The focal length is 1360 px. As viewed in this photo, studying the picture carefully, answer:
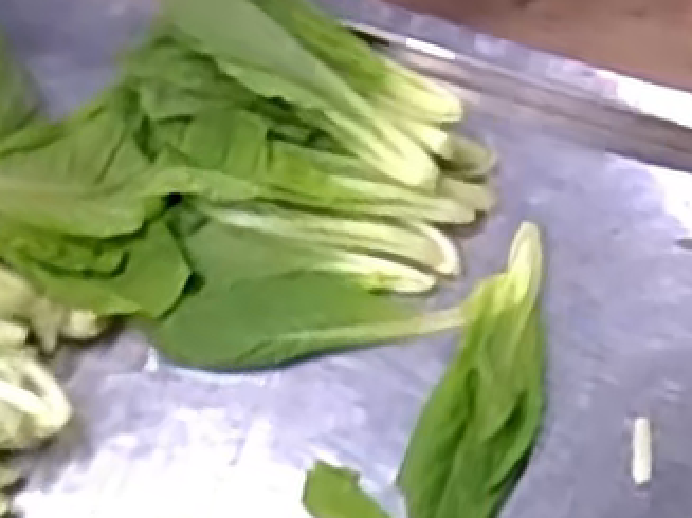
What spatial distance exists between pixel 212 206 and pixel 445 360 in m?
0.124

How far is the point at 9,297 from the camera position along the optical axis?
22.76 inches

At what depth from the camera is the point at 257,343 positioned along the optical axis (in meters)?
0.601

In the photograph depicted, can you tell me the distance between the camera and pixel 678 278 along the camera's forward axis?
2.032 ft

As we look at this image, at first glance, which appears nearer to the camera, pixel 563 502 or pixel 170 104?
pixel 563 502

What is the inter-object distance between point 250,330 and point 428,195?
9.9cm

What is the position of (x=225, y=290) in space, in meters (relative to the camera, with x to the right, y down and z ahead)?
(-0.053, 0.014, 0.617)

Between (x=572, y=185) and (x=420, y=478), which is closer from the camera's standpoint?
(x=420, y=478)

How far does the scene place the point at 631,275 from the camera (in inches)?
24.38

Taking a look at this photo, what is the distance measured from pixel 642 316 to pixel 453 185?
4.14 inches

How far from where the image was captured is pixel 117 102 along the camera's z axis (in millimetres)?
649

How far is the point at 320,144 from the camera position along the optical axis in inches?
24.49

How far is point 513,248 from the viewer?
2.030 ft

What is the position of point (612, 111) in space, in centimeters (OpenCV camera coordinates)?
(12.8, -7.2, 65.0)

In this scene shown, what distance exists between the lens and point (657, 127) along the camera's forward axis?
64.5 cm

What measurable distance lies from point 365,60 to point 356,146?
0.041 meters

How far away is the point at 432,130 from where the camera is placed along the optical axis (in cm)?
61.1

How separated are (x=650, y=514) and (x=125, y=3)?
1.163 ft

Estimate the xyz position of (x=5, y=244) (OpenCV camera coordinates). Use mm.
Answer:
(-141, -6, 588)

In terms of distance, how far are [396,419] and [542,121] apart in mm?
168
